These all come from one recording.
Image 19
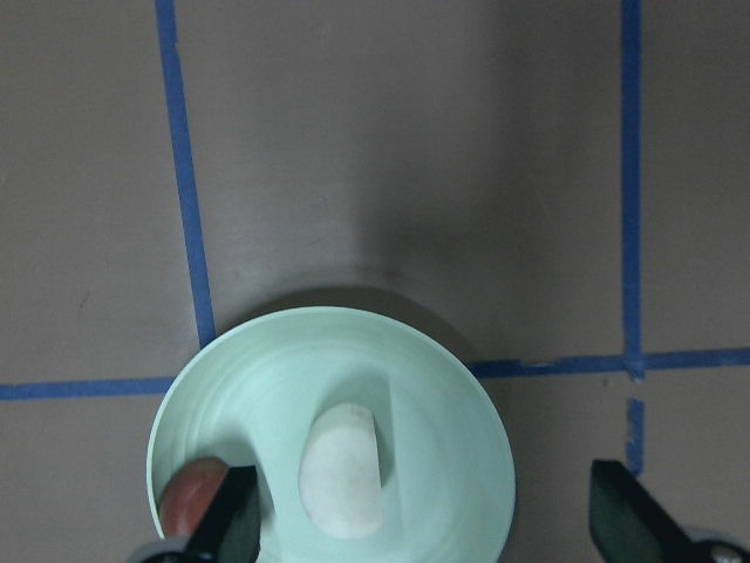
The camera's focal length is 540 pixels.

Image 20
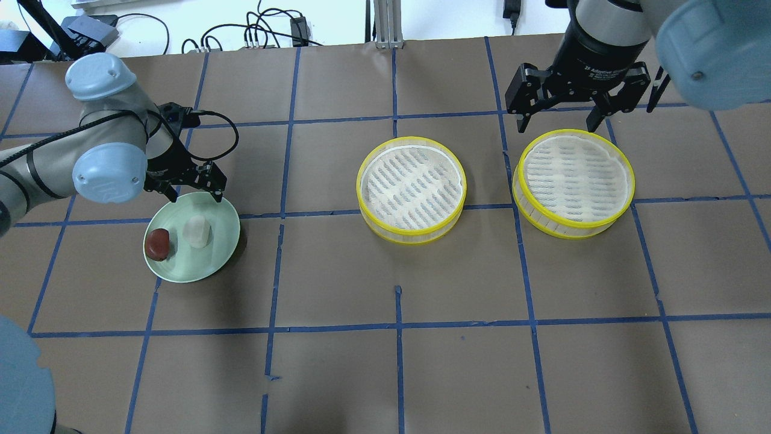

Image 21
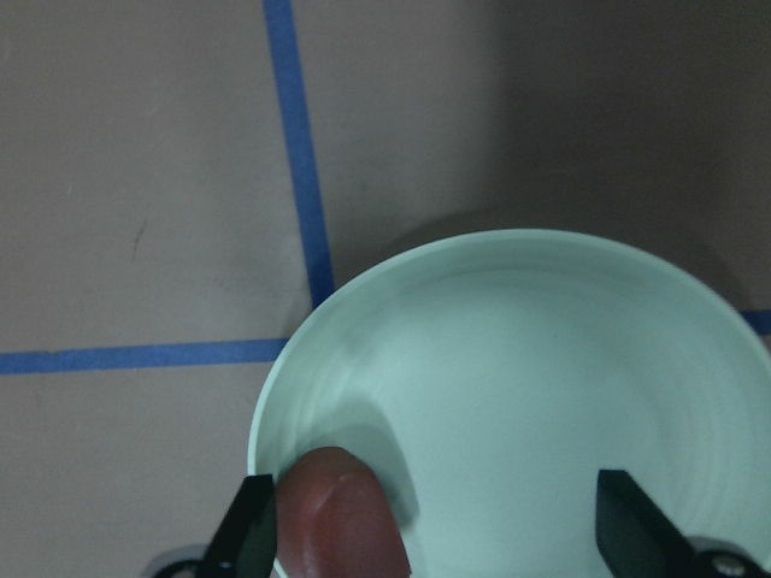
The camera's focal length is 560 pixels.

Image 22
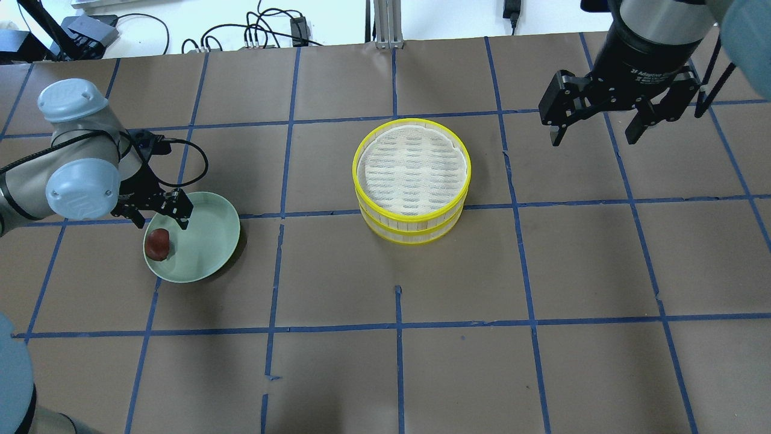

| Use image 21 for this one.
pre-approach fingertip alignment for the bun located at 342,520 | Left by 2.8 cm; down by 2.0 cm |
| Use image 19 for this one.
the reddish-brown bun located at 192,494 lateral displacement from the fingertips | Left by 10.0 cm |
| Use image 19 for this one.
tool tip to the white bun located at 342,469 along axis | 10.4 cm |
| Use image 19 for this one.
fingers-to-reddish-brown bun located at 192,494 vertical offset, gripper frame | Down by 5.2 cm |
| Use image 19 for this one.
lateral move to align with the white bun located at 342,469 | Left by 3.1 cm |
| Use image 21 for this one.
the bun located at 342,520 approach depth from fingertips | 2.0 cm |
